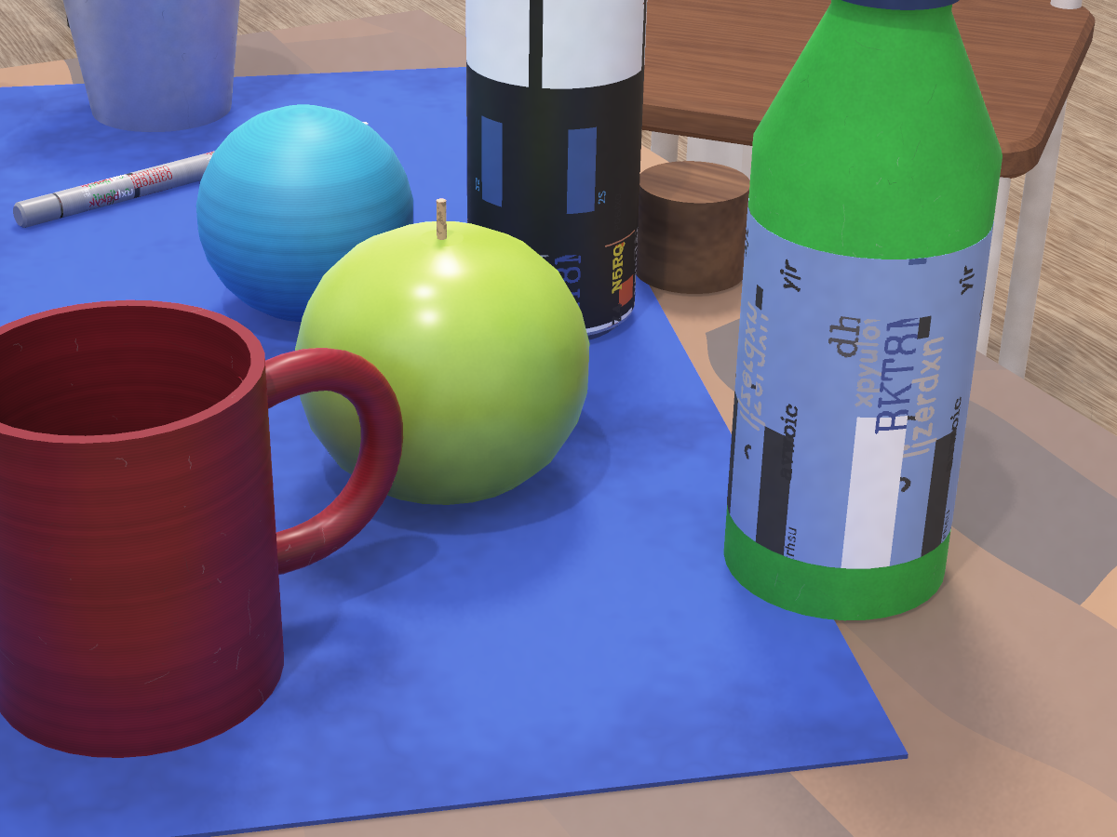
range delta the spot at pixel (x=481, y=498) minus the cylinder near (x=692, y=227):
-11.9 cm.
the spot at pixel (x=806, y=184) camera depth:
41.1 cm.
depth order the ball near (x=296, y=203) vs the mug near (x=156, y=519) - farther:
The ball.
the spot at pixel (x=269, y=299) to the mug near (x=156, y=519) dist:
19.6 cm.
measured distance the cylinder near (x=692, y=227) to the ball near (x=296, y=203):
13.1 cm.
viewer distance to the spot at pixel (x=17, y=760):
40.7 cm.
